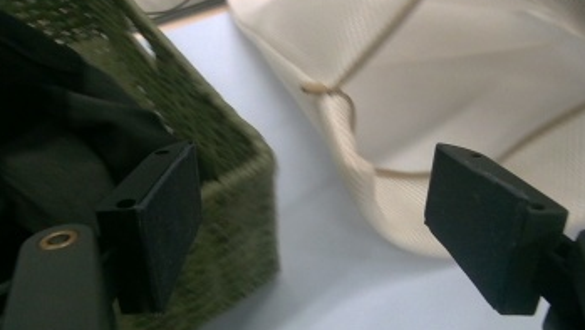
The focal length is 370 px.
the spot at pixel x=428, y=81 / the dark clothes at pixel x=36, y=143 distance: 35 centimeters
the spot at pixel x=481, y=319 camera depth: 24 centimeters
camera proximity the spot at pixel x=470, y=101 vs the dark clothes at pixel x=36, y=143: The dark clothes at pixel x=36, y=143
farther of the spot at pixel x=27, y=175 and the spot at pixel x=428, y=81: The spot at pixel x=428, y=81
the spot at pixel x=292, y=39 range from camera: 31 centimeters
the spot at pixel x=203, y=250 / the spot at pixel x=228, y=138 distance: 6 centimeters
